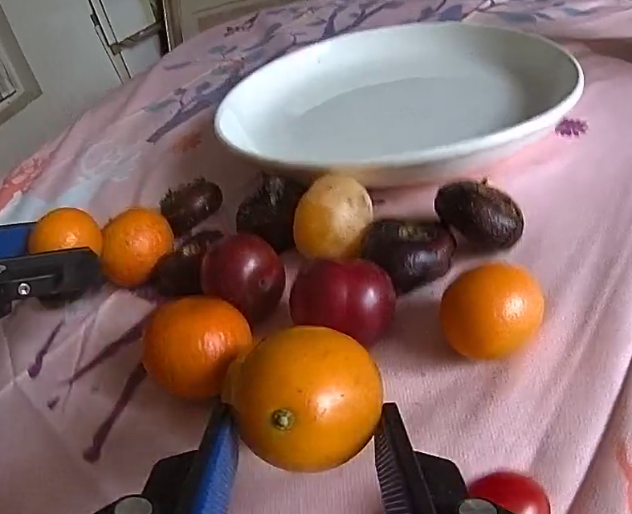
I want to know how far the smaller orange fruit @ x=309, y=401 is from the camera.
approximately 99 millimeters

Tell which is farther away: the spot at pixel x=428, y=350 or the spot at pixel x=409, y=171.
the spot at pixel x=409, y=171

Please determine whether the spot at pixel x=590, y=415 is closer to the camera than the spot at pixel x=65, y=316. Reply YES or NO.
YES

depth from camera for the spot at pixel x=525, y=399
approximately 158 millimeters

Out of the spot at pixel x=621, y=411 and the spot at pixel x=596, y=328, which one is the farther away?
the spot at pixel x=596, y=328

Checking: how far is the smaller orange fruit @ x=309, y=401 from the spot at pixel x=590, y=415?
approximately 109 millimeters

